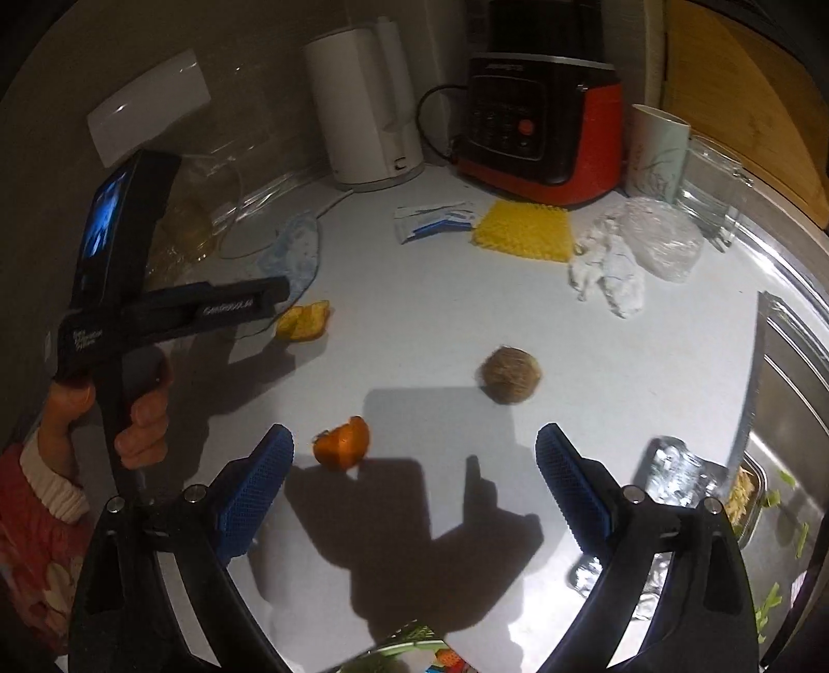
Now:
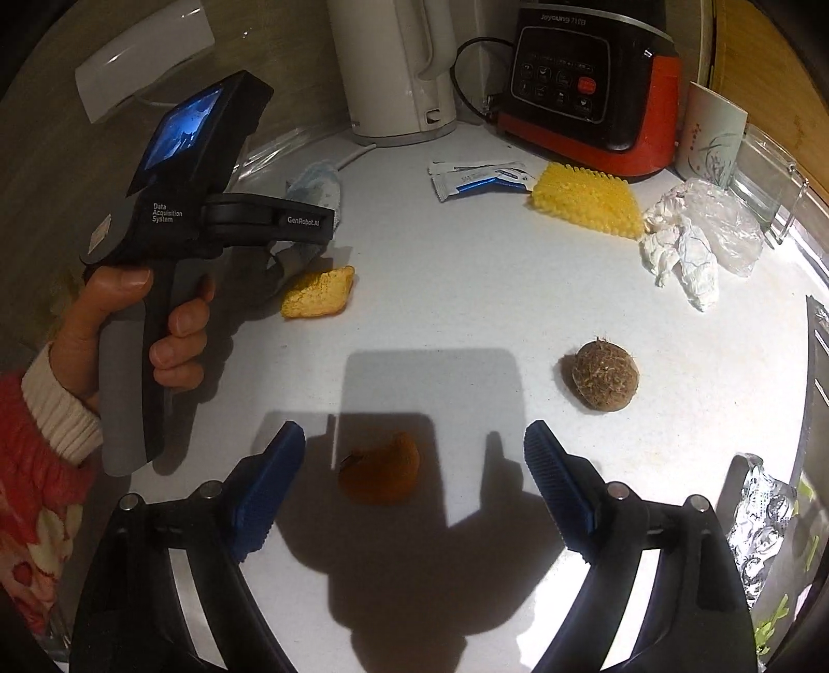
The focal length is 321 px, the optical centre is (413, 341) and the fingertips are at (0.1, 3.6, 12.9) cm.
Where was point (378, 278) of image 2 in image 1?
[349, 310]
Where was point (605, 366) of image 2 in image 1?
[506, 365]
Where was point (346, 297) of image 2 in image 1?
[324, 325]
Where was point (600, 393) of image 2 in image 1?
[503, 387]
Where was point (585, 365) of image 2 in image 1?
[490, 365]
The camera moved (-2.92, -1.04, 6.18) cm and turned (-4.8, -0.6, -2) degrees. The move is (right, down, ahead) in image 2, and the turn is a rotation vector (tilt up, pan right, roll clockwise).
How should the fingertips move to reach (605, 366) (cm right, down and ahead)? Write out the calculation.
Same point in image 1: (506, 365)
Lens distortion: too large to triangulate
Estimated depth ≈ 12.7 cm
Right of the camera ≈ 8.8 cm
Down from the camera ≈ 1.1 cm
From the fingertips = (right, down, depth) - fingertips = (8.8, 1.1, 12.7) - (0.1, 3.6, 12.9) = (8.7, -2.5, -0.2) cm
Between the fingers? no
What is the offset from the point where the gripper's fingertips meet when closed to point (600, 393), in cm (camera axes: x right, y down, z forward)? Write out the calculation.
Same point in image 1: (503, 387)
Lens distortion: too large to triangulate
Estimated depth ≈ 12.9 cm
Right of the camera ≈ 8.7 cm
Down from the camera ≈ 2.4 cm
From the fingertips = (right, down, depth) - fingertips = (8.7, 2.4, 12.9) - (0.1, 3.6, 12.9) = (8.6, -1.2, 0.0) cm
Between the fingers? no
